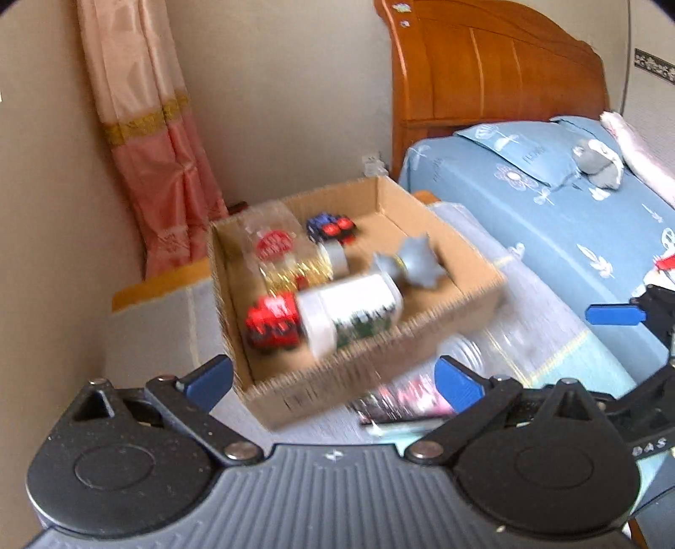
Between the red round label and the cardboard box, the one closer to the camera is the cardboard box.
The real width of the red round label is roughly 4.3 cm.
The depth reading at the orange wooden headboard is 88.1 cm.
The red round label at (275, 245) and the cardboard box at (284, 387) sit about 18.6 cm from each other.
